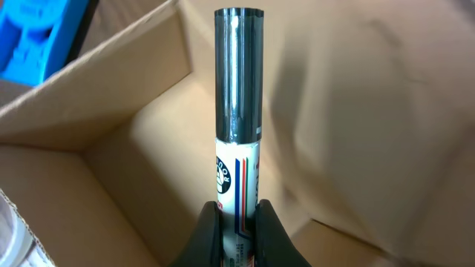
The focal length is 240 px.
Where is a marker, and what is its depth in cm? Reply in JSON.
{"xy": [238, 21], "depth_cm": 6.7}
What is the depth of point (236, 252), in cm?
8.2
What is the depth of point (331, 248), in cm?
17.4
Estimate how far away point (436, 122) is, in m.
0.17
